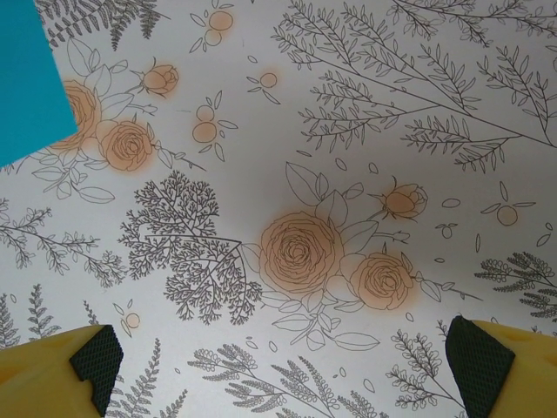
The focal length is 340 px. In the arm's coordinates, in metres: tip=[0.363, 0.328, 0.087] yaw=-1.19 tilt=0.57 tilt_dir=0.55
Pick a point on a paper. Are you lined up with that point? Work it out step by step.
Paper: at (25, 79)
Going straight down, the gripper lands at: (299, 301)
Error right in the image: about -0.151 m
Error up in the image: about 0.122 m
Image right, in the arm's axes = (cos(yaw), sin(yaw)) = (cos(-1.19), sin(-1.19)) = (0.372, -0.928)
Image up, in the arm's axes = (-sin(yaw), cos(yaw)) = (0.928, 0.372)
Move = error right * image right + error up * image up = -0.151 * (0.372, -0.928) + 0.122 * (0.928, 0.372) = (0.057, 0.186) m
New position = tip + move = (0.363, 0.328) + (0.057, 0.186) = (0.420, 0.514) m
Distance to move = sqrt(0.057^2 + 0.186^2) = 0.195 m
Lined up (within 0.02 m)? 0.195 >= 0.02, so no
